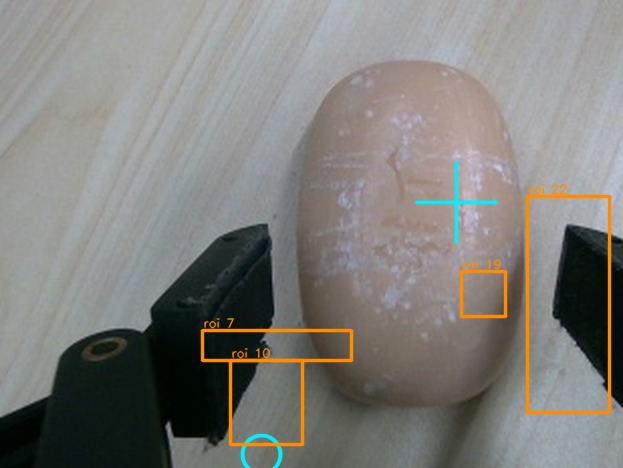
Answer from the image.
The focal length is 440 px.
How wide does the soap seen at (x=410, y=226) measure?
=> From the image, the width of the soap seen at (x=410, y=226) is estimated at 56 millimetres.
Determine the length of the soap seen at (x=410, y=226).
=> The real-world length of the soap seen at (x=410, y=226) comes to approximately 88 millimetres.
